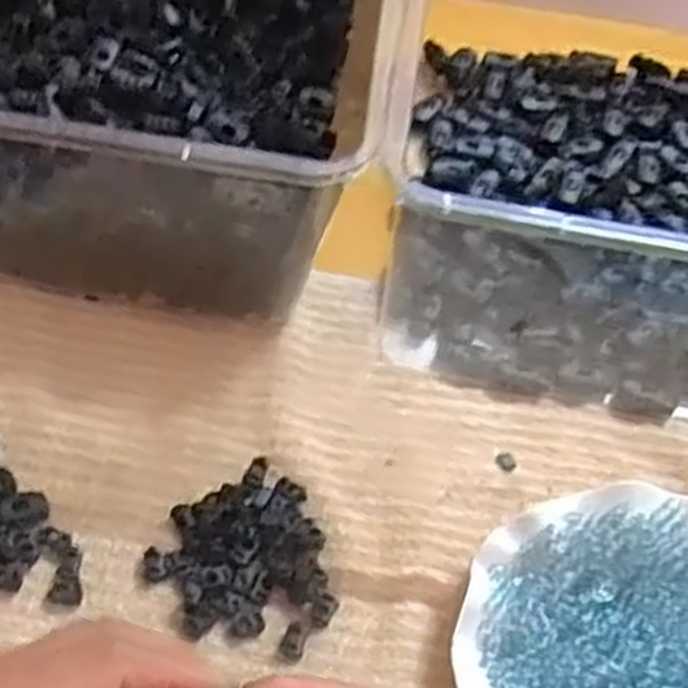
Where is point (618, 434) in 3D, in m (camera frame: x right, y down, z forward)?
(0.134, 0.046, 0.503)

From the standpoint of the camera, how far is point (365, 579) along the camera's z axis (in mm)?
438

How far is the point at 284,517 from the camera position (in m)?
0.442

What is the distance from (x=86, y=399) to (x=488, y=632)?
8.60 inches

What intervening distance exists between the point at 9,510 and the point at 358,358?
190 millimetres

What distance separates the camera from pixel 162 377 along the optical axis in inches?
19.05

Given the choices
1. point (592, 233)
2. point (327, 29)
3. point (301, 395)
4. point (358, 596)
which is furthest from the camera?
point (327, 29)

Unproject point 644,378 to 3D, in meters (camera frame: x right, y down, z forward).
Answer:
(0.147, 0.018, 0.511)

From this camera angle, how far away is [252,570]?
427mm

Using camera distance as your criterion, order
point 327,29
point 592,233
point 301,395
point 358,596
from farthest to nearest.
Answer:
point 327,29, point 301,395, point 358,596, point 592,233

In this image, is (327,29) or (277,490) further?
(327,29)

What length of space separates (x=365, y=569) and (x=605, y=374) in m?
0.162

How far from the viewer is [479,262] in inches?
20.78

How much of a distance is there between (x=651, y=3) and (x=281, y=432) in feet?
4.414

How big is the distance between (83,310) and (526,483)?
0.238 metres

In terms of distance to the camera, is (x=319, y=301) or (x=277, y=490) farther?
(x=319, y=301)

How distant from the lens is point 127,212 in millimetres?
440

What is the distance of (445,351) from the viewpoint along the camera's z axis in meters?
0.511

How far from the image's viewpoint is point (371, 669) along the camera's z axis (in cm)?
41.5

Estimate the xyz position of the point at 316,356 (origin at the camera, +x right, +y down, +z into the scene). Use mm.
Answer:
(-15, 7, 499)

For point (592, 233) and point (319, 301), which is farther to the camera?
point (319, 301)

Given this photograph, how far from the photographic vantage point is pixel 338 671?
1.359ft

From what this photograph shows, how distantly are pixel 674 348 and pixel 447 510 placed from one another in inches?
5.87
